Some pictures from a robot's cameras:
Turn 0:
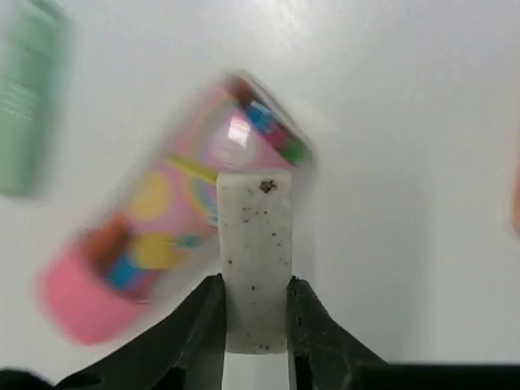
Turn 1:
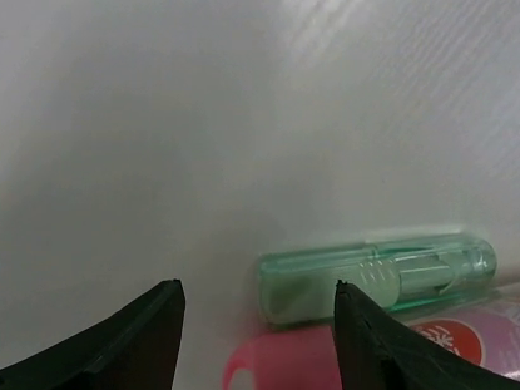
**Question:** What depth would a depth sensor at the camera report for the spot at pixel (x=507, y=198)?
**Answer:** Roughly 17.0cm.

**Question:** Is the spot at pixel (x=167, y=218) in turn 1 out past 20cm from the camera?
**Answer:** no

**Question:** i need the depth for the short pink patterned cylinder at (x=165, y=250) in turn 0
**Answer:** Roughly 20.3cm from the viewpoint.

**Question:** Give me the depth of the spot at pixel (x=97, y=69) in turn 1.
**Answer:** The camera is 15.4cm from the spot at pixel (x=97, y=69) in turn 1.

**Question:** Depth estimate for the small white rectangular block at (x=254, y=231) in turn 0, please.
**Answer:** It's 13.6cm away.

